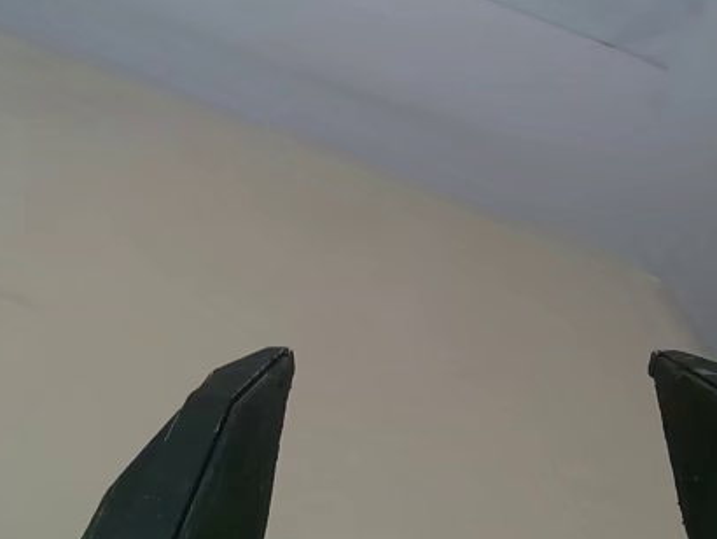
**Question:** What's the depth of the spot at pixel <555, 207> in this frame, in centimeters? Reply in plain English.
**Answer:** In camera coordinates, the spot at pixel <555, 207> has a depth of 138 centimeters.

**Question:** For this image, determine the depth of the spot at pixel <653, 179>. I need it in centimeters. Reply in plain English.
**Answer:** The estimated depth of the spot at pixel <653, 179> from the camera is 133 centimeters.

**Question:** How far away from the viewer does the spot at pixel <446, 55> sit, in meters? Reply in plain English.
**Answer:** The distance between the lens and the spot at pixel <446, 55> is 1.31 meters.

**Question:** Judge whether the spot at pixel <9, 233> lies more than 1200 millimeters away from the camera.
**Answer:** No

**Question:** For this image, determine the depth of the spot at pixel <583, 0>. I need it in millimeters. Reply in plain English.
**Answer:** The camera sees the spot at pixel <583, 0> at a depth of 1237 millimeters.

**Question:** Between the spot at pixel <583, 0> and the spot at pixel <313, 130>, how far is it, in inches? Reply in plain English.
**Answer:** From the spot at pixel <313, 130> to the spot at pixel <583, 0> it is 22 inches.

